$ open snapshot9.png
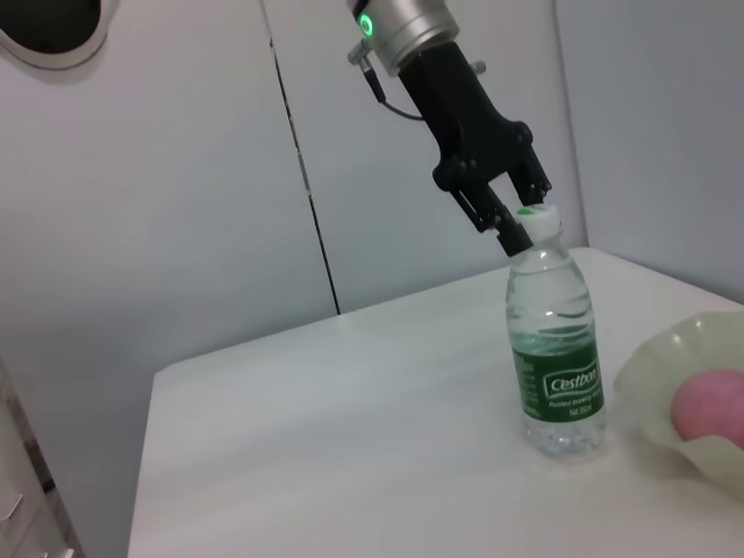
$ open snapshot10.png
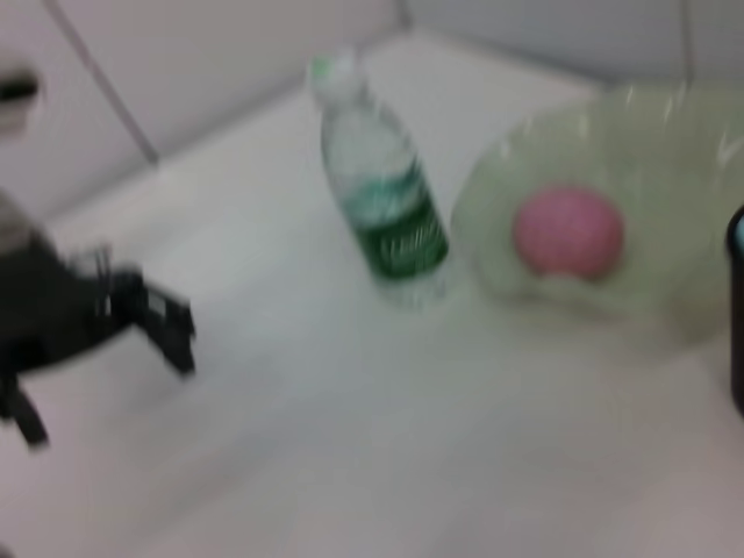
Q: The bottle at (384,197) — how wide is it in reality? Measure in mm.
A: 57
